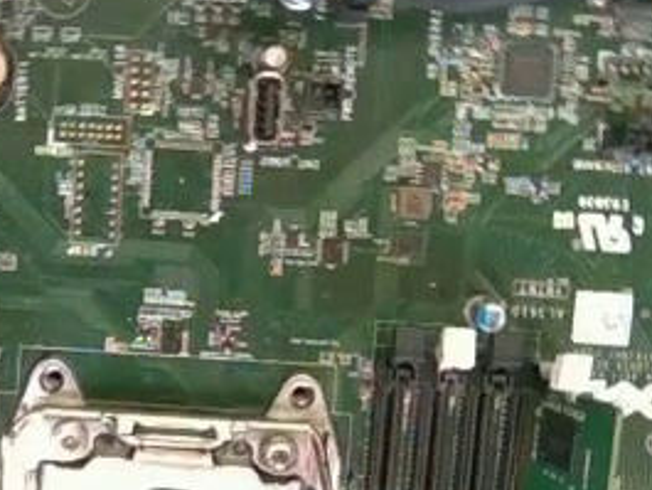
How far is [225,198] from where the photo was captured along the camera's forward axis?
0.707 ft

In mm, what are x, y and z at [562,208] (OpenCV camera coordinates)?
(51, -8, 228)

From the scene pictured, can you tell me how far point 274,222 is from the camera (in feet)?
0.713

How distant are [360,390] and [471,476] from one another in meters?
0.031

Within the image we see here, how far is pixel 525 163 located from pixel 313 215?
0.048 m

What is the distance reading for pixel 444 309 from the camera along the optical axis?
0.224m

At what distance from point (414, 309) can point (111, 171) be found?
0.074 metres

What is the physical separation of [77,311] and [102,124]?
0.041 metres

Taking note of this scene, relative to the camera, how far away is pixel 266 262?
21.7 centimetres

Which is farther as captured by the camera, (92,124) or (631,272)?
(631,272)

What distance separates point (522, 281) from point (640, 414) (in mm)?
41

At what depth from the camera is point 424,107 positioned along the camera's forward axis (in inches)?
8.74

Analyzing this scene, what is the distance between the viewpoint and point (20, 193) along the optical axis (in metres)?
0.208

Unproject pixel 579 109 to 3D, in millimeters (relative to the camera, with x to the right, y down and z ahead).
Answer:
(54, -29, 228)

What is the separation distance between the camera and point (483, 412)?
8.70 inches

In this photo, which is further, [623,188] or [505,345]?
[623,188]

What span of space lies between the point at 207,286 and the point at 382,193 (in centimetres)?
4.3

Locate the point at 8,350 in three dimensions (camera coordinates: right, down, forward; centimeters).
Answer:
(-7.0, 2.3, 20.9)

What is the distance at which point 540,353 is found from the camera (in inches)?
8.85

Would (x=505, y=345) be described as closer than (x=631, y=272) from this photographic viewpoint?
Yes

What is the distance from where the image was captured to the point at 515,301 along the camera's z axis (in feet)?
0.743
